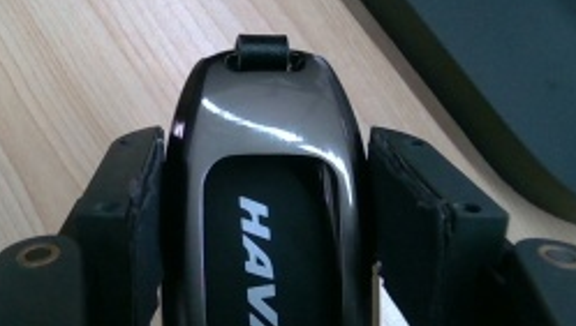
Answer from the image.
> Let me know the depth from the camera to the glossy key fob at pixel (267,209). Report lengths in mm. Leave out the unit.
88
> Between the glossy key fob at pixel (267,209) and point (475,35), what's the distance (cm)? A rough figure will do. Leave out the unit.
20
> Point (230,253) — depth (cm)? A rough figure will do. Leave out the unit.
9
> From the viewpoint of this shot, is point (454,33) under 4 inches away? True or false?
False
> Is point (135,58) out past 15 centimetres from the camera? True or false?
True
